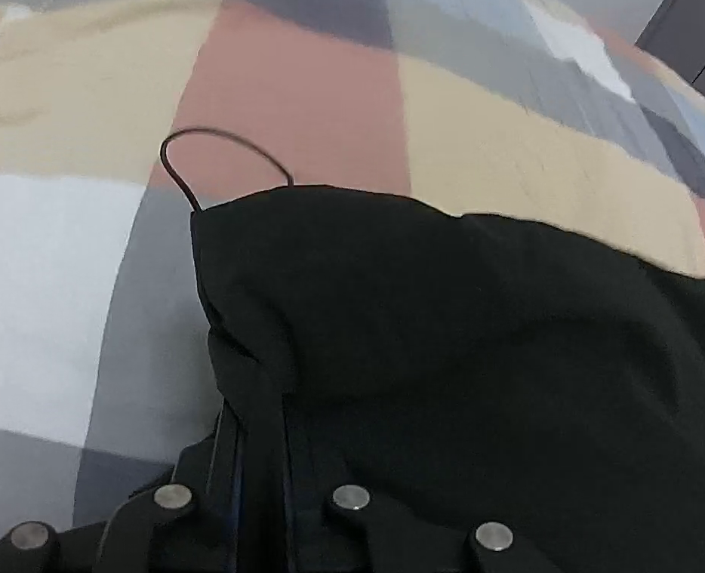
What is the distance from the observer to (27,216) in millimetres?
224

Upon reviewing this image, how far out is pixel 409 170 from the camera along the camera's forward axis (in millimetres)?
339

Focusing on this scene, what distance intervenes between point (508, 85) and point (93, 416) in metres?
0.48

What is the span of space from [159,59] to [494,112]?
30.7 centimetres

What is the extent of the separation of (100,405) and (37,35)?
0.33 m

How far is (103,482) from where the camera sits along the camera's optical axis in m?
0.18

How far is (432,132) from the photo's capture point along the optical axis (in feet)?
1.21

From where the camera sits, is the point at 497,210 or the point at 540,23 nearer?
the point at 497,210

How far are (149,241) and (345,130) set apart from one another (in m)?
0.17

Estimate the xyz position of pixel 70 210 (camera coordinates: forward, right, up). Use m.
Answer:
(0.236, -0.166, 0.047)

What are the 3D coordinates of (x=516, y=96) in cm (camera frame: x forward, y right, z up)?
(44.6, 18.3, 19.8)

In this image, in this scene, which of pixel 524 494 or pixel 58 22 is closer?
pixel 524 494

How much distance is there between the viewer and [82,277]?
0.731 ft

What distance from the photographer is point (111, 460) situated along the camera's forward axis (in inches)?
7.49

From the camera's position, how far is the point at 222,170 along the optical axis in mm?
283

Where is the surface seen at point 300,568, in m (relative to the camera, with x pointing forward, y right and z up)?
(0.063, -0.006, -0.044)

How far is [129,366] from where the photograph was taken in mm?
213

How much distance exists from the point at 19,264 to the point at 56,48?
0.21m

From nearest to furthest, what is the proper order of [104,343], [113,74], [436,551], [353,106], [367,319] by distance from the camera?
[436,551], [367,319], [104,343], [113,74], [353,106]

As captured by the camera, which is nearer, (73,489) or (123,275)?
(73,489)

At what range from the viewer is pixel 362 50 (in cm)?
39.6

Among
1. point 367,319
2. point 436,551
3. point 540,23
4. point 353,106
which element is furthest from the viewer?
point 540,23

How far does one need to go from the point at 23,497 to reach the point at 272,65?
1.163 feet
